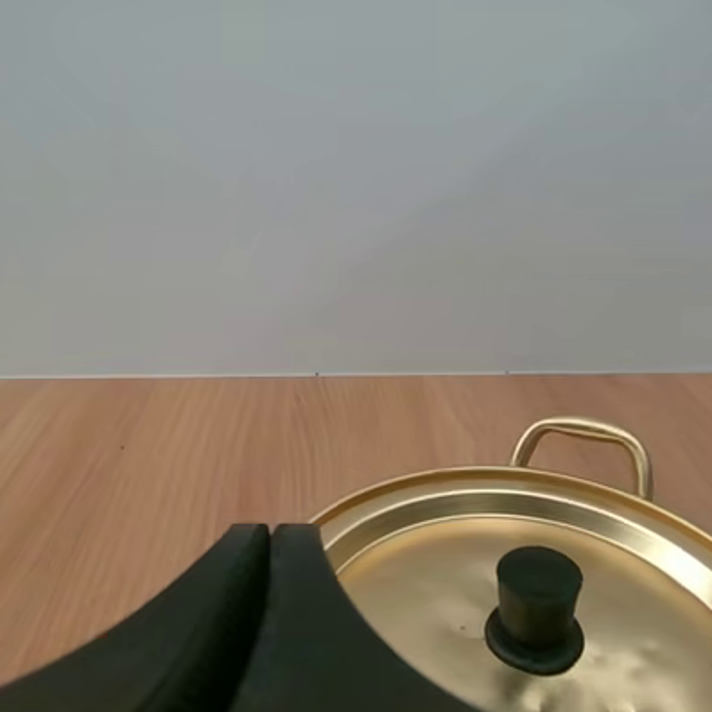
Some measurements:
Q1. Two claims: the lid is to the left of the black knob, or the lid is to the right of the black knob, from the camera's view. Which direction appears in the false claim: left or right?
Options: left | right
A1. left

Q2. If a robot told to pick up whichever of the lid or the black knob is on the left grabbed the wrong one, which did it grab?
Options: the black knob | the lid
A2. the lid

